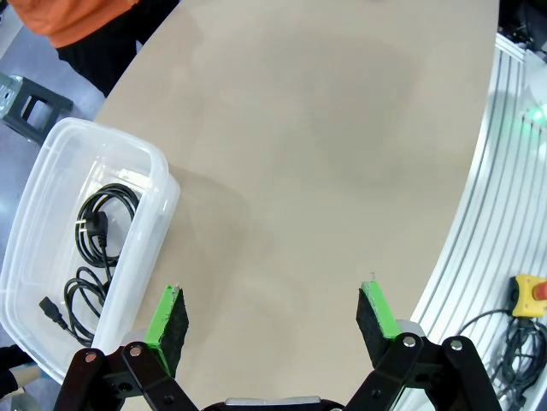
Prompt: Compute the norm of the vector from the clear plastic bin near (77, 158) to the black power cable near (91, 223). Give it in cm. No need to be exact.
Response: 11

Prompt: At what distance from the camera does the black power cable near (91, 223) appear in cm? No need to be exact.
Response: 39

